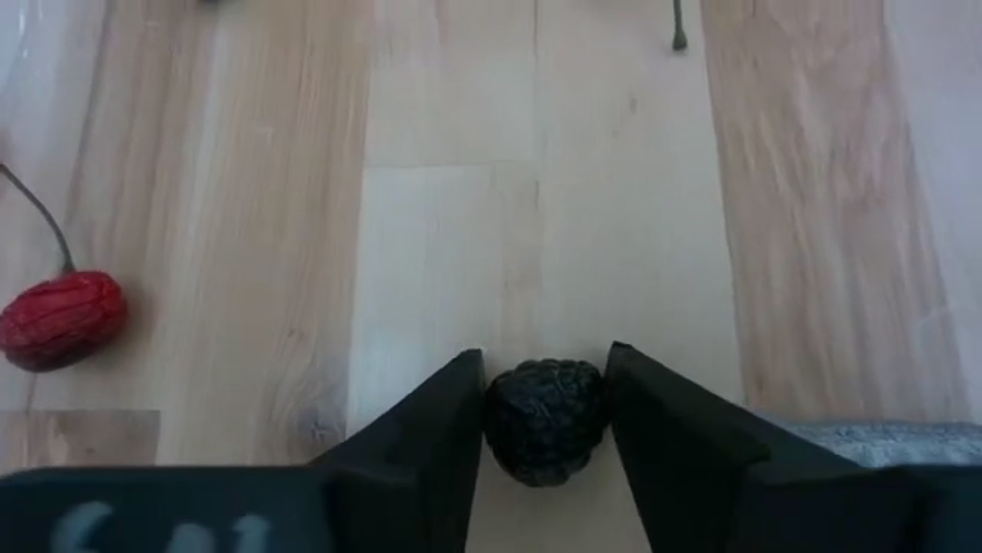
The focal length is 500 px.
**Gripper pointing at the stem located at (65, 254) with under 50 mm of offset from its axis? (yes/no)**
no

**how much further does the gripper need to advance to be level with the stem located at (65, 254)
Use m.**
0.022 m

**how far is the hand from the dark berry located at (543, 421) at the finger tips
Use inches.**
0.7 in

